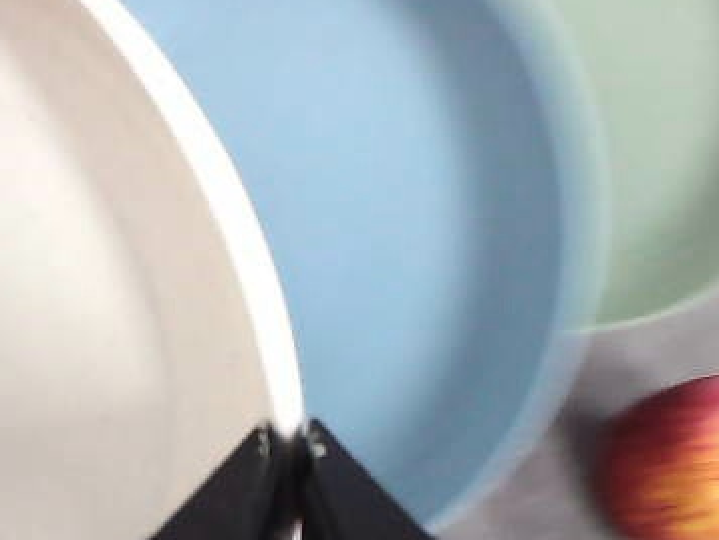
[request] Between the apple seen at x=705, y=466 and point x=395, y=295, which is nearer the lens? Answer in a sentence.
[reply] Point x=395, y=295 is closer to the camera.
[request] The apple seen at x=705, y=466 to point x=395, y=295, how far? Tell me briefly.
[reply] Around 17.5cm.
[request] Which one is less deep in the scene, point x=109, y=530 or point x=317, y=41? Answer in a sentence.
[reply] I'd say point x=109, y=530.
[request] I want to know how far point x=57, y=220 is from the camera. Answer in a sentence.
[reply] It's roughly 15.6cm from the lens.
[request] Distance of point x=87, y=178 from the lens? Tell me briefly.
[reply] Estimated at 15.1cm.
